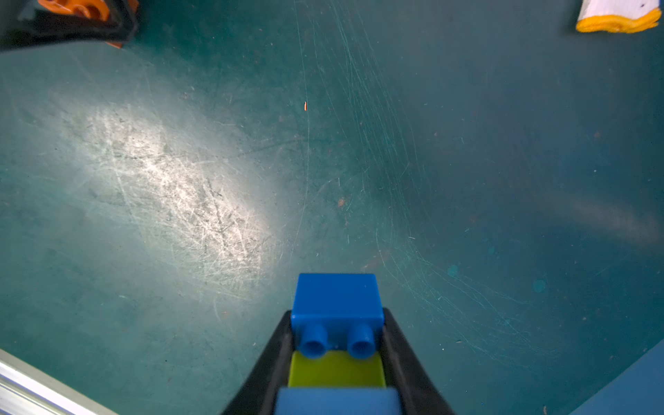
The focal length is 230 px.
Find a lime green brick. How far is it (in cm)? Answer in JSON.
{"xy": [333, 370], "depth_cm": 8.0}
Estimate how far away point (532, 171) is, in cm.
23.1
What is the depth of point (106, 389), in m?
0.215
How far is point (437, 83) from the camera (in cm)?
19.5
